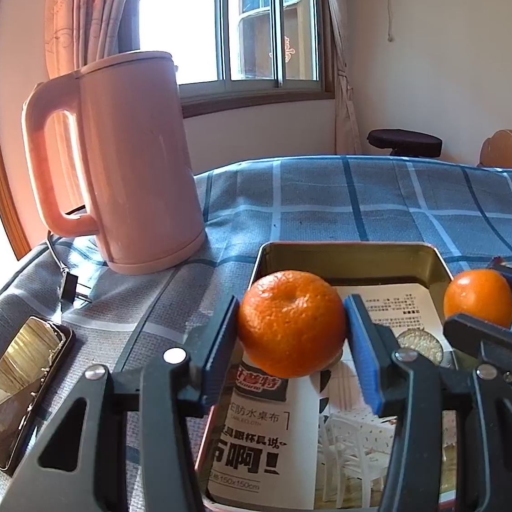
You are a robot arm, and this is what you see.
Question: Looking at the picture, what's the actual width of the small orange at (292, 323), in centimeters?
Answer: about 4.2cm

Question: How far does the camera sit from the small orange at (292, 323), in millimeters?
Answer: about 98mm

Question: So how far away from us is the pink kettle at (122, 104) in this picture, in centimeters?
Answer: about 20.5cm

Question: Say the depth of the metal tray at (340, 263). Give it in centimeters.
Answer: about 24.0cm

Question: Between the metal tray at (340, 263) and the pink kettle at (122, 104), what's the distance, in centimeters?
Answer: about 24.9cm

